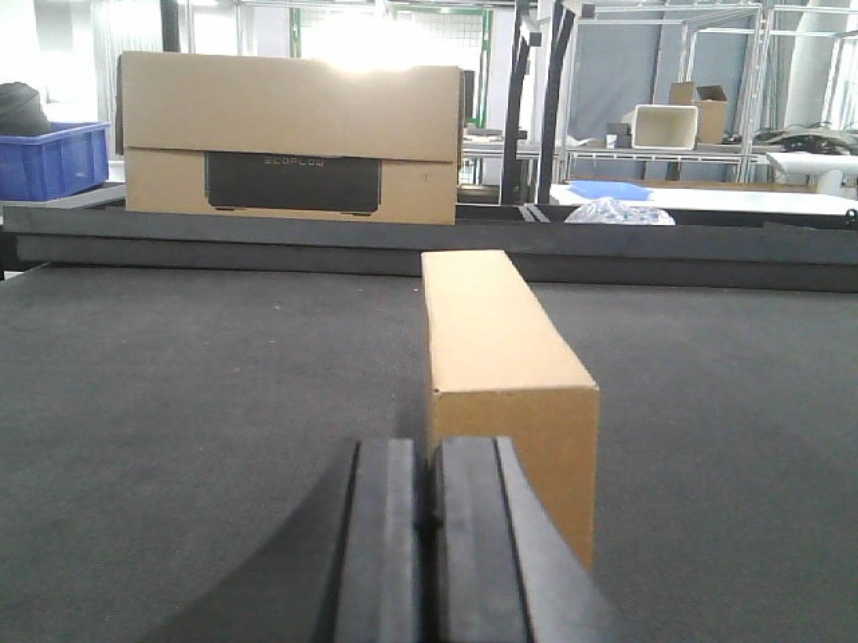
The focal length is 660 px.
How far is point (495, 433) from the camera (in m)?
0.238
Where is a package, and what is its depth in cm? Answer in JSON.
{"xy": [503, 354], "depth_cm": 26.3}
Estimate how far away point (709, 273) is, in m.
0.962
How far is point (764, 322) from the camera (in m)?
0.810
